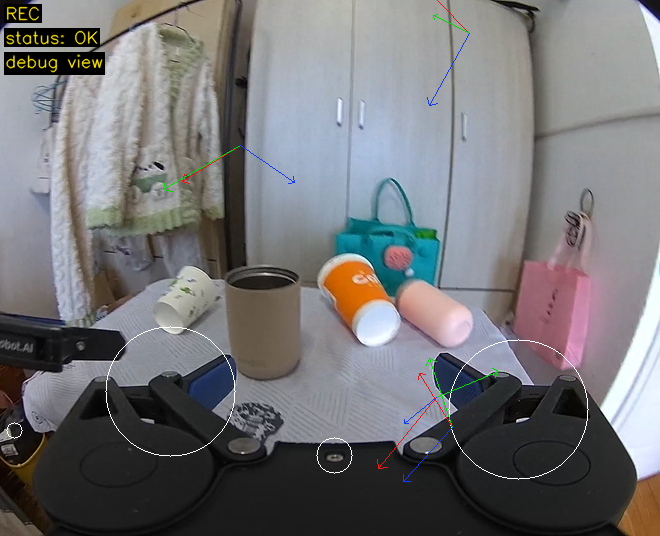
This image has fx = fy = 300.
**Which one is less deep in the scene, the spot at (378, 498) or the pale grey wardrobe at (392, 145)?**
the spot at (378, 498)

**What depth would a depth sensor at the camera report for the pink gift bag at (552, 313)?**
about 73.1 cm

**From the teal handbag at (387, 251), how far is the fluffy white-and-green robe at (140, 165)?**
about 71.4 cm

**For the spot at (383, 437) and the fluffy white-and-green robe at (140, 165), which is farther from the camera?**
the fluffy white-and-green robe at (140, 165)

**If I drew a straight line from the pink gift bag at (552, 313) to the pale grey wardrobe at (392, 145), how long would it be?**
about 73.6 cm

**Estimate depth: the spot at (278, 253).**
about 106.8 cm

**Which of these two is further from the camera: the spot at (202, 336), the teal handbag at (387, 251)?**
the teal handbag at (387, 251)

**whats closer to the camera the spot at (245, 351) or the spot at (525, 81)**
the spot at (245, 351)

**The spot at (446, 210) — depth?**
about 100.3 cm

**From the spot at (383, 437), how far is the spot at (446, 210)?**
about 93.4 cm

